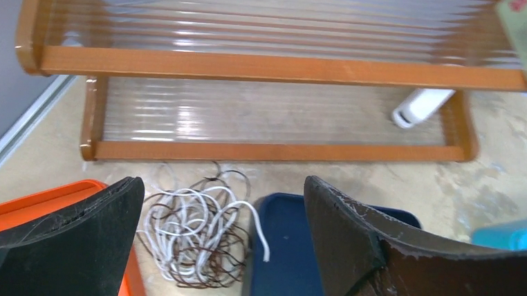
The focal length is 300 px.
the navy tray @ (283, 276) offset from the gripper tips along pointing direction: 0.027 metres
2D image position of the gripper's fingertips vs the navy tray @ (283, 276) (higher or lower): higher
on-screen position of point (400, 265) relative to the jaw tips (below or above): below
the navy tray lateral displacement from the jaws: 0.061 metres to the right
